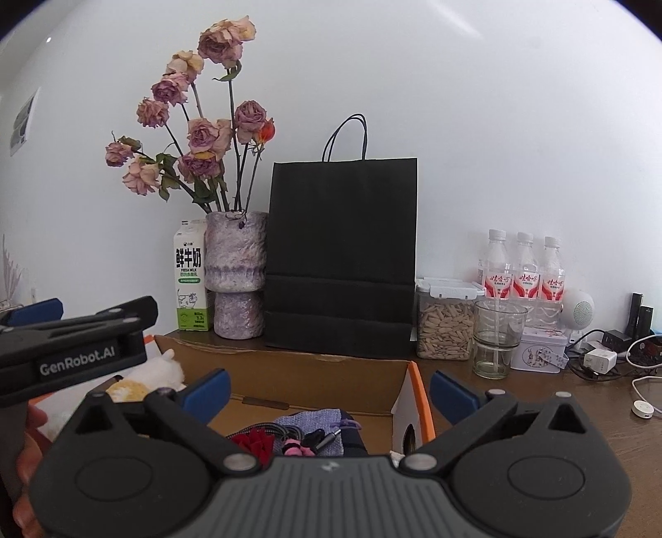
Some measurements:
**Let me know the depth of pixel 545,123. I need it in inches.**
About 17.3 inches.

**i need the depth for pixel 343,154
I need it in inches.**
About 21.2 inches.

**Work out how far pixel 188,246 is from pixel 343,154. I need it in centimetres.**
About 35.5 centimetres.

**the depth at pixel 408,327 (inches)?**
About 18.7 inches.

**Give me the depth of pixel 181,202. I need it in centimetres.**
About 65.7 centimetres.

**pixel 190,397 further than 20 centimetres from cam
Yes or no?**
No.

